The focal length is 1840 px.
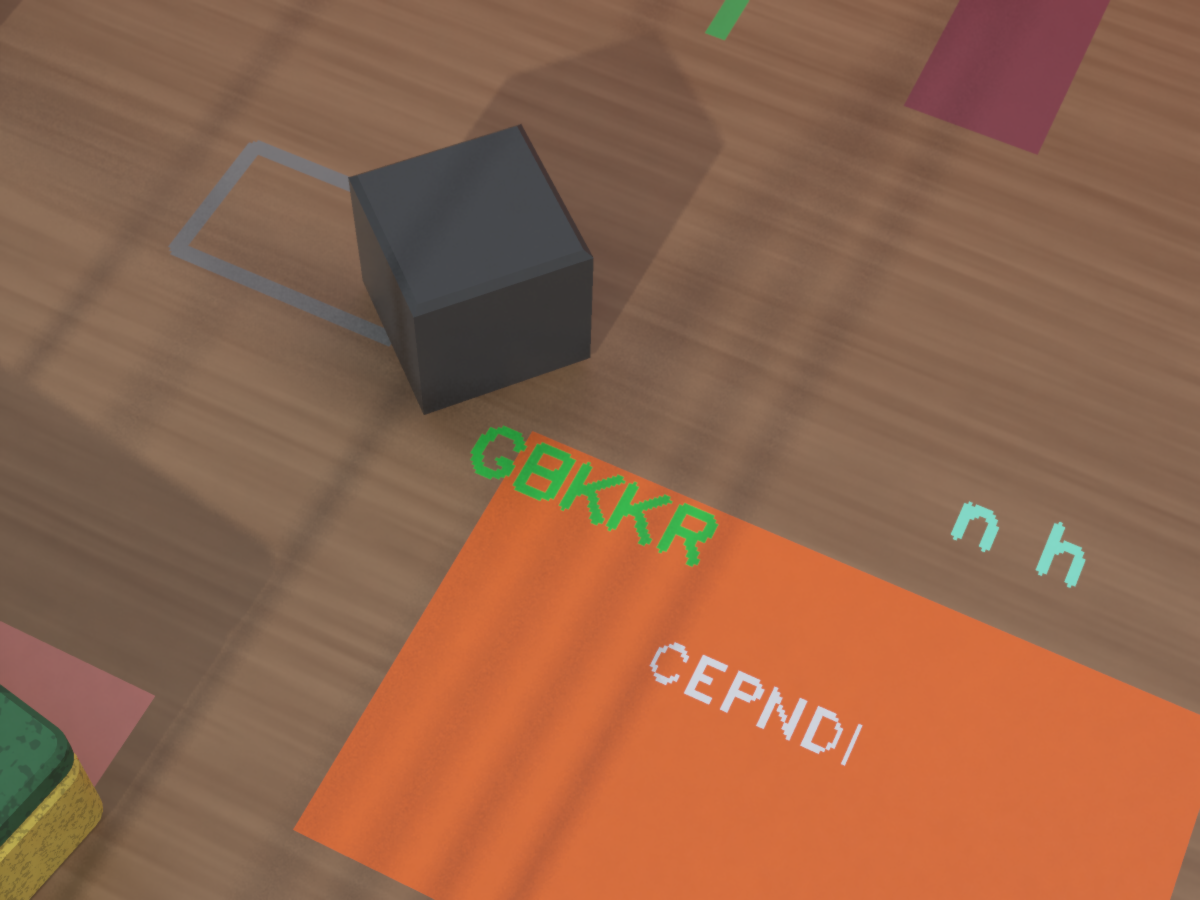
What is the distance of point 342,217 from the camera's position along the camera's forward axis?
0.997 ft

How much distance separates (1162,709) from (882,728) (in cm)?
4.0

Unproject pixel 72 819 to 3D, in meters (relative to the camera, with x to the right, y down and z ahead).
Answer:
(-0.068, 0.048, 0.239)

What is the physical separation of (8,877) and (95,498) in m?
0.06

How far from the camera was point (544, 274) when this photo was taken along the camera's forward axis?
26.5 cm

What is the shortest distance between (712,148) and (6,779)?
157 mm

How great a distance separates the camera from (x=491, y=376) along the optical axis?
0.923 ft

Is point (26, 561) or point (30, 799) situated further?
point (26, 561)

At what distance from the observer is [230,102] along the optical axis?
31.7cm

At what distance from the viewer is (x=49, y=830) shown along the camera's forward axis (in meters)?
0.23

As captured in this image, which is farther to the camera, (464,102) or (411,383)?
(464,102)

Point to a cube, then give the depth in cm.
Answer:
(473, 267), 26.4 cm

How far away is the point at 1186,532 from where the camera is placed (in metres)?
0.28

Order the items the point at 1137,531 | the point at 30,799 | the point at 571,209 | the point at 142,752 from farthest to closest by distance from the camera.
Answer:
1. the point at 571,209
2. the point at 1137,531
3. the point at 142,752
4. the point at 30,799

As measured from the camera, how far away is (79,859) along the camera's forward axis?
246mm

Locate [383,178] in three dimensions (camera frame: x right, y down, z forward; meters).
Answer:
(-0.032, -0.040, 0.273)

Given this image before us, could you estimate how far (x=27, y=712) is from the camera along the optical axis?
0.23 meters

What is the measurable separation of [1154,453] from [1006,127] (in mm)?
68
